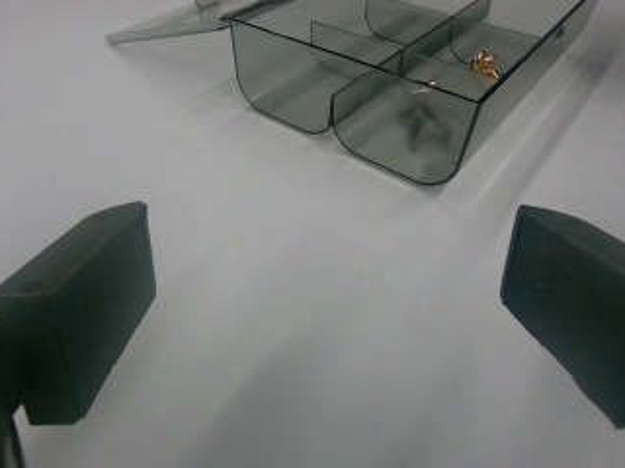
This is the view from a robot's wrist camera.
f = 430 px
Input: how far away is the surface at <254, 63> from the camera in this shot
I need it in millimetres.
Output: About 200 mm.
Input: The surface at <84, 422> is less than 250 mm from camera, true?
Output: Yes.
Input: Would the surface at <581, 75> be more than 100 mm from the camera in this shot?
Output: Yes.
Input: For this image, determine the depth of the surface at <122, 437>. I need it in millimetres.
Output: About 110 mm.
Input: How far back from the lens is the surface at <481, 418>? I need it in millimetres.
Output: About 117 mm.
